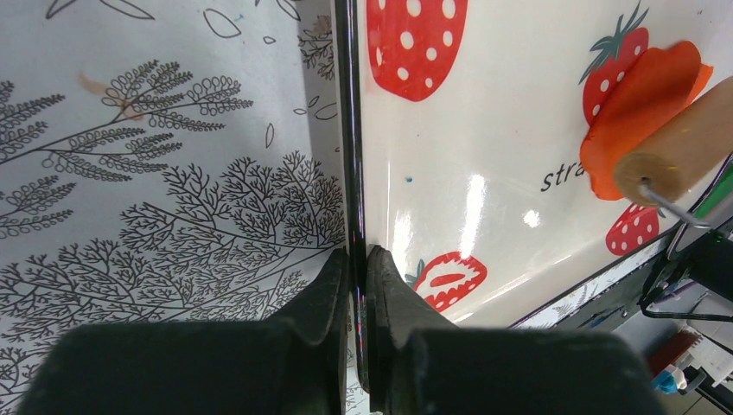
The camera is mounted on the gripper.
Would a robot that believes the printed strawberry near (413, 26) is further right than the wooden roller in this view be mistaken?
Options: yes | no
yes
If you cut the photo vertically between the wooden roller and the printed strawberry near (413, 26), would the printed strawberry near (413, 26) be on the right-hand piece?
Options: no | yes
no
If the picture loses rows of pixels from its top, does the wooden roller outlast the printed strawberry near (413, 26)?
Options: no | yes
yes
